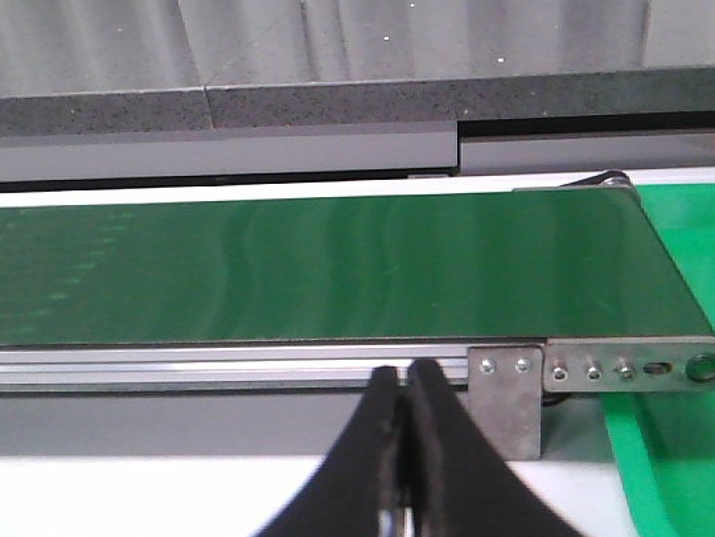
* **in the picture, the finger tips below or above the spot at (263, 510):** Above.
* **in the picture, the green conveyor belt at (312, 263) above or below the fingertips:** Above.
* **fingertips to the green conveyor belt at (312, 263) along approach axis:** 23 cm.
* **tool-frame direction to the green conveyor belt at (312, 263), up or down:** Down.
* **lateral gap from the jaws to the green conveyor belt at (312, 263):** Left: 5 cm.
